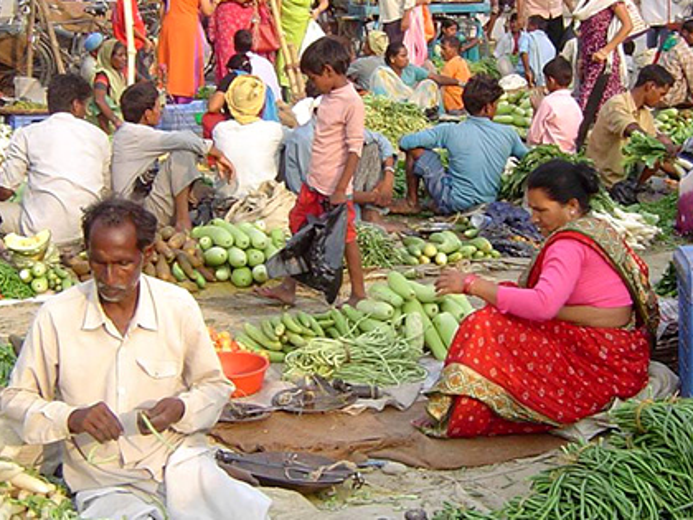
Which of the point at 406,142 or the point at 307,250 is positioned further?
the point at 406,142

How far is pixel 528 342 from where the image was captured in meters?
4.75

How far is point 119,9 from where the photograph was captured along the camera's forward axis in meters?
12.4

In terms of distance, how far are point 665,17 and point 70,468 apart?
12767mm

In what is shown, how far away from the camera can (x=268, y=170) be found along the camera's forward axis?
8610 millimetres

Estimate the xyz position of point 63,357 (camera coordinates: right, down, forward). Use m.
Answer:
(-0.80, 0.27, 3.60)

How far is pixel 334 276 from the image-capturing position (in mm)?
6701

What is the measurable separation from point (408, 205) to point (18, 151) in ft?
10.5

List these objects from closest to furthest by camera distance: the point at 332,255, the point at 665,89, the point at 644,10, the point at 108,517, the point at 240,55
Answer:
the point at 108,517 → the point at 332,255 → the point at 665,89 → the point at 240,55 → the point at 644,10

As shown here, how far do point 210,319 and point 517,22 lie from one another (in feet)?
33.8

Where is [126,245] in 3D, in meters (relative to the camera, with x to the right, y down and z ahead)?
(-0.60, -0.04, 3.47)

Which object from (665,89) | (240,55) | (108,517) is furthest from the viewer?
(240,55)

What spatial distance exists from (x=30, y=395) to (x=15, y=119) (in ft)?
27.5

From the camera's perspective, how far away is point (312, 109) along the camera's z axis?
1026 cm

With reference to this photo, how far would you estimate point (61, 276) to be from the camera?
739cm

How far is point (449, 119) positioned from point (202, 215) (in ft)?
14.7

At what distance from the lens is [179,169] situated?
25.5 ft

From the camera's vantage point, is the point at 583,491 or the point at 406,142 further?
the point at 406,142

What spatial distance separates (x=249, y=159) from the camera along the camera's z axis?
8.53 meters

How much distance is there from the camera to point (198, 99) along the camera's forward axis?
12.5 m

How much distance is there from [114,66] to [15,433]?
8567 millimetres

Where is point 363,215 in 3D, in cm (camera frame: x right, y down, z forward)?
(12, -31, 891)

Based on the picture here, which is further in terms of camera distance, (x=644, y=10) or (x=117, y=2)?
(x=644, y=10)
